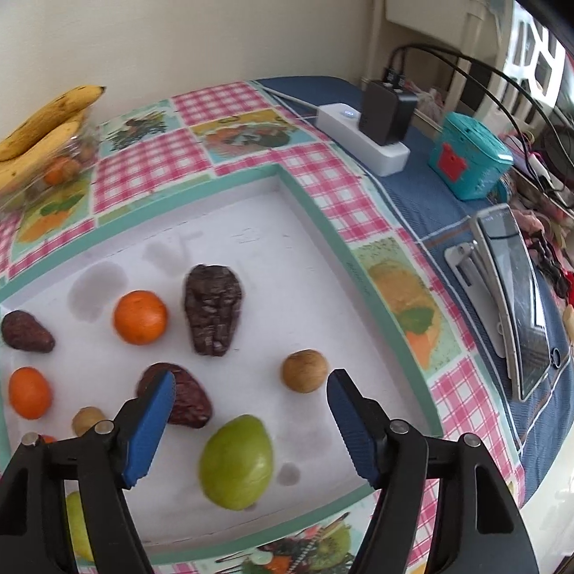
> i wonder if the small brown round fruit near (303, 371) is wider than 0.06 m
no
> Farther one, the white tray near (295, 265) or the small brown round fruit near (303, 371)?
the white tray
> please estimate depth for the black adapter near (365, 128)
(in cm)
22 cm
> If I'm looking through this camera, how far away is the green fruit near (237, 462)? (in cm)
11 cm
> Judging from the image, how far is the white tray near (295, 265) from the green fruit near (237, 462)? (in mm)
136 mm
